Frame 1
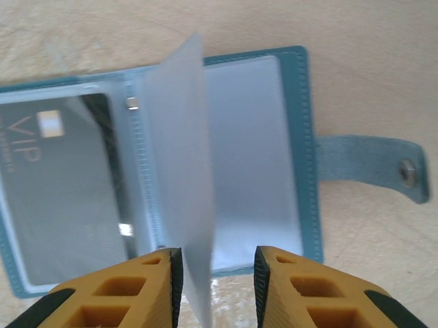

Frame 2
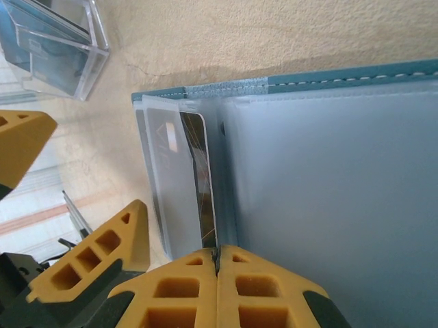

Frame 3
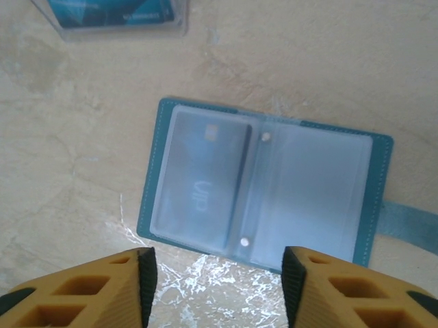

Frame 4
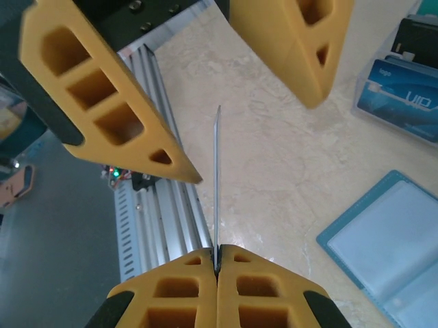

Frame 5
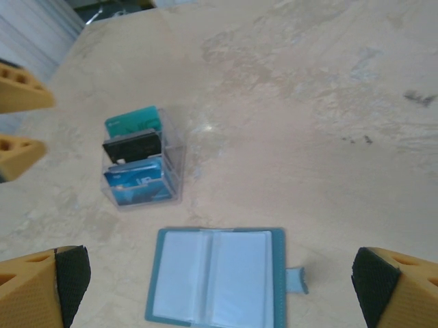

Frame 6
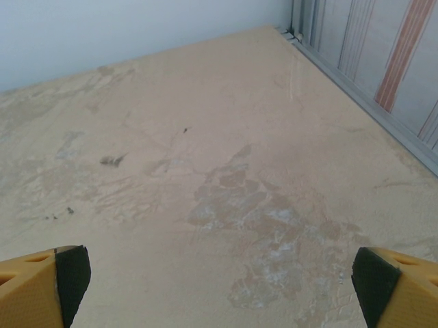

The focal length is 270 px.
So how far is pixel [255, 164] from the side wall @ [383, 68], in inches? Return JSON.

{"answer_in": 9.7}

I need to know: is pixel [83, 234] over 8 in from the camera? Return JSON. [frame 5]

{"answer": true}

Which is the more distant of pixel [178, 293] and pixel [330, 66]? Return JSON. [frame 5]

{"answer": "pixel [330, 66]"}

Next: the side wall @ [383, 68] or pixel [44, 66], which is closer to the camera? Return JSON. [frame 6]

{"answer": "side wall @ [383, 68]"}

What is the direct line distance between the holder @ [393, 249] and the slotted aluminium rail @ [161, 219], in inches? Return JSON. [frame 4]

{"answer_in": 11.5}

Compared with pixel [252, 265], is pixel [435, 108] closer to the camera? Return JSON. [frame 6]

{"answer": false}

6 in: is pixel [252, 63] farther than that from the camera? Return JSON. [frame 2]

{"answer": false}

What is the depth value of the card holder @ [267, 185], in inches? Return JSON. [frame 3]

{"answer_in": 7.1}

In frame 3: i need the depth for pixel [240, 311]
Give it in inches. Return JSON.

{"answer_in": 7.5}

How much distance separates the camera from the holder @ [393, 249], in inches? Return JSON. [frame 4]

{"answer_in": 9.3}

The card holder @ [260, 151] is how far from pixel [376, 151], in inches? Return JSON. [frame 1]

{"answer_in": 2.2}

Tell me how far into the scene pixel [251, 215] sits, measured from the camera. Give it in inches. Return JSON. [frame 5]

{"answer_in": 12.5}

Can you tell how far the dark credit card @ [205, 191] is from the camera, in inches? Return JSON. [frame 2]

{"answer_in": 4.3}

